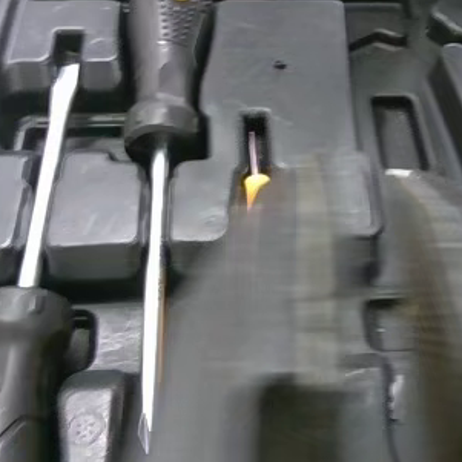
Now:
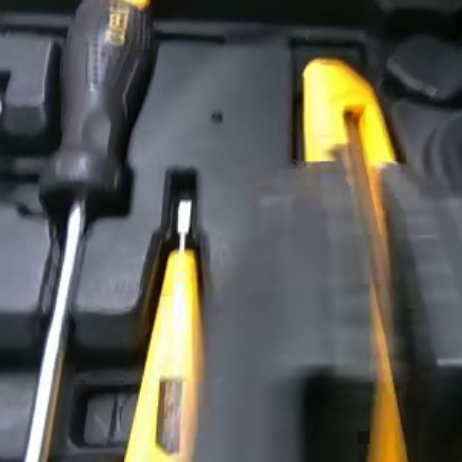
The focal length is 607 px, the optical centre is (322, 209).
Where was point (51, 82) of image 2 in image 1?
[122, 40]
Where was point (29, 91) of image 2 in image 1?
[103, 49]
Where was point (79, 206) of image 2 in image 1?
[161, 150]
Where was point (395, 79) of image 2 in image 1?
[441, 25]
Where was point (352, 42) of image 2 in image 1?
out of view
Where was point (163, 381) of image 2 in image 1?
hidden
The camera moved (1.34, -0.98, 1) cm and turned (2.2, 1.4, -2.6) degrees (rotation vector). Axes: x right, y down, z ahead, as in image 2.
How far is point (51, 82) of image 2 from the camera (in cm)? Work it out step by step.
In image 1: (122, 40)
Lens distortion: small
With the camera's turn undone = (122, 40) rotated by (-2.2, -1.4, 2.6) degrees = (115, 54)
Parallax in x = 115 - 51 = 64 px
Pixels from centre = 115 - 322 = -207 px
Depth = (focal length * move right - pixels from centre * move ahead) / parallax = (607 * 1.34 - (-207) * 1) / 64 = (813.38 - (-207)) / 64 = 1020.38 / 64 = 15.9 cm
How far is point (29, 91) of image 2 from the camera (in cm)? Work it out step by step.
In image 1: (103, 49)
Lens distortion: small
With the camera's turn undone = (103, 49) rotated by (-2.2, -1.4, 2.6) degrees = (95, 62)
Parallax in x = 95 - 29 = 66 px
Pixels from centre = 95 - 322 = -227 px
Depth = (focal length * move right - pixels from centre * move ahead) / parallax = (607 * 1.34 - (-227) * 1) / 66 = (813.38 - (-227)) / 66 = 1040.38 / 66 = 15.8 cm
